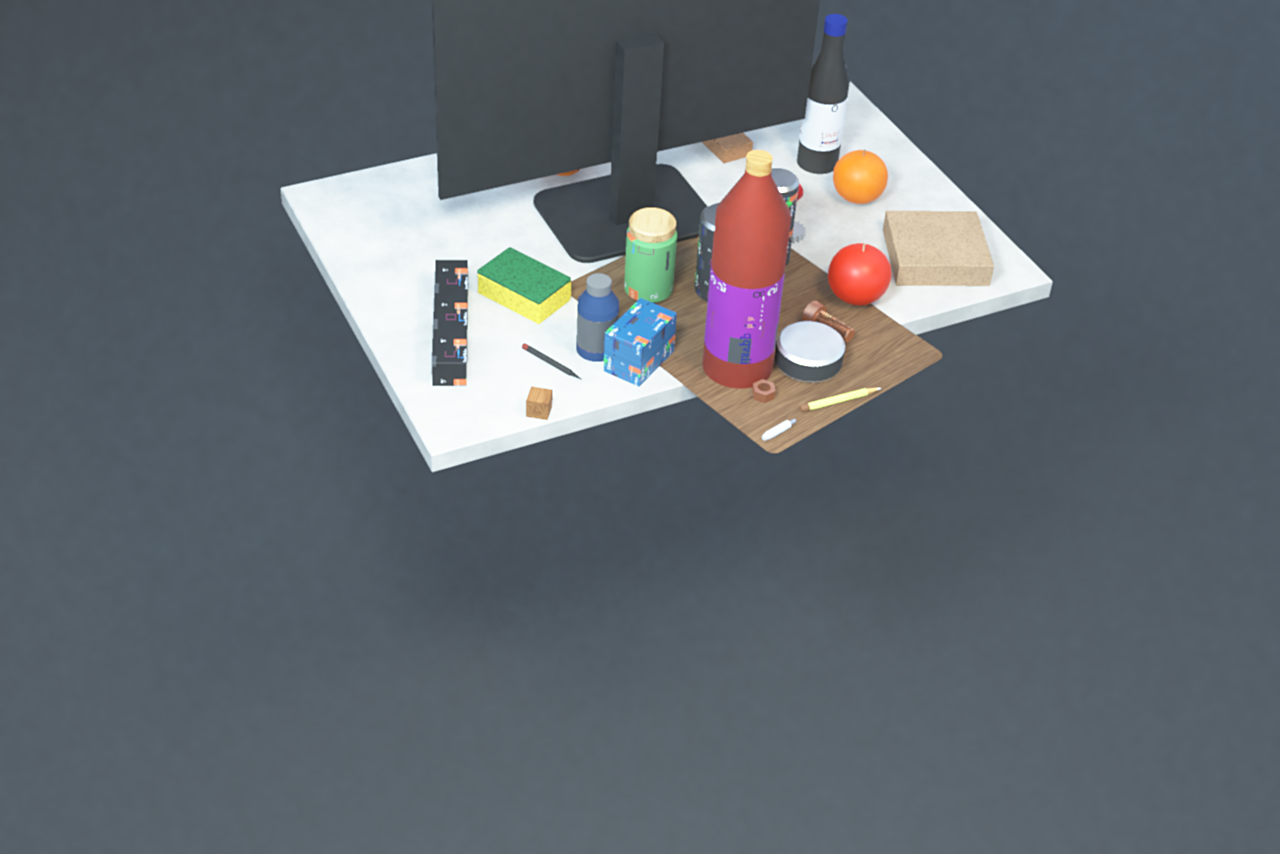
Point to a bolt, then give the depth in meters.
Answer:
(824,318), 2.349 meters

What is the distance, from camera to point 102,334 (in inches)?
132.31

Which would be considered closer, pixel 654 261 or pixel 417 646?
pixel 654 261

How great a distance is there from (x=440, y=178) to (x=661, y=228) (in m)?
0.291

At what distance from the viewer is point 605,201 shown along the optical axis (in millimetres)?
2539

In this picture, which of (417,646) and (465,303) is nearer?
(465,303)

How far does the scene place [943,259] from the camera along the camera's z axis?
2435 mm

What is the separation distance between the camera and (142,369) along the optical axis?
3295 mm

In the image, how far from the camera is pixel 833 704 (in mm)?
2800

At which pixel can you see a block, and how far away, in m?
[539, 403], 2.201 m

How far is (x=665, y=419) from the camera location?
3261mm

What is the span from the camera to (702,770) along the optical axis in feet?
8.850

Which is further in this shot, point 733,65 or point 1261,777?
point 1261,777

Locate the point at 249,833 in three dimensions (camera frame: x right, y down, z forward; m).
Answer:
(-0.545, 0.568, 2.581)

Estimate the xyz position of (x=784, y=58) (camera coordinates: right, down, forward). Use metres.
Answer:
(0.193, -0.493, 2.474)

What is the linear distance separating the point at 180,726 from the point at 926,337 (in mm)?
1550

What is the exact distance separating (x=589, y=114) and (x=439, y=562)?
89.5 centimetres

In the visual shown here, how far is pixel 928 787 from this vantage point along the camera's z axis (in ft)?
8.837

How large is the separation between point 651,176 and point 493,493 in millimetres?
818
